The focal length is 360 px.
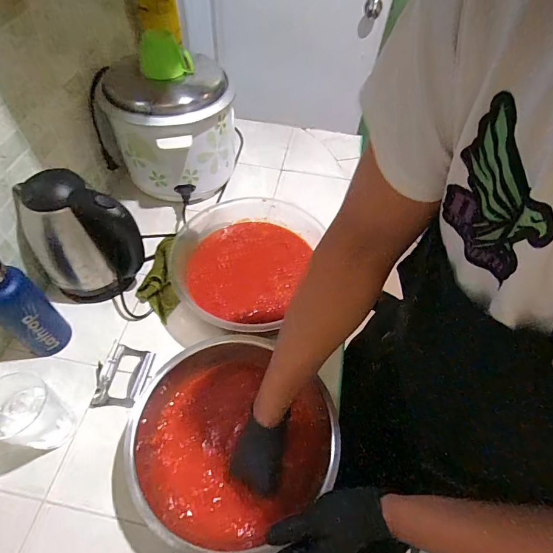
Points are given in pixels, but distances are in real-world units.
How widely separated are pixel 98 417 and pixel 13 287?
0.238 metres

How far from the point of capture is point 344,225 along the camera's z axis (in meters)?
0.393

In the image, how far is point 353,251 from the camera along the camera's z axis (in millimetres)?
403

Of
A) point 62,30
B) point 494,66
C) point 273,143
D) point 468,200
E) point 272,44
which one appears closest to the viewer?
point 494,66

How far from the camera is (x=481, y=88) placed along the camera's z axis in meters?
0.198

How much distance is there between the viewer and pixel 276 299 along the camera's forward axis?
0.654m

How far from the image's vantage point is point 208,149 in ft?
2.520

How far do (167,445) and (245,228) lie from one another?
423 mm

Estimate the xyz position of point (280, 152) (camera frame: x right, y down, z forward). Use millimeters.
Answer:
(10, -340, 1002)

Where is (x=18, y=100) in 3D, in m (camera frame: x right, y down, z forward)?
(-0.408, -0.278, 0.574)

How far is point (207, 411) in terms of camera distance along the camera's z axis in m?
0.562

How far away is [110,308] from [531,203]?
26.81 inches

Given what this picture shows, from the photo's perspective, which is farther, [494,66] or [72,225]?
[72,225]

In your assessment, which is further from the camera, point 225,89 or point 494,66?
point 225,89

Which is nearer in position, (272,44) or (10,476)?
(10,476)

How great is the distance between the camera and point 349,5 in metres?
1.255

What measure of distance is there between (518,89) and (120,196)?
31.94 inches

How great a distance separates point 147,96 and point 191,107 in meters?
0.237

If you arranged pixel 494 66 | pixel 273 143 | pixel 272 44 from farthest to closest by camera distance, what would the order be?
pixel 272 44
pixel 273 143
pixel 494 66

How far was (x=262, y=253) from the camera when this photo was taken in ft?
2.350

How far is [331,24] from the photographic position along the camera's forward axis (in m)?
1.303

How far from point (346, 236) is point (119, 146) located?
59.9cm

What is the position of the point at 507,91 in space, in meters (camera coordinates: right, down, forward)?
(0.117, -0.094, 0.187)
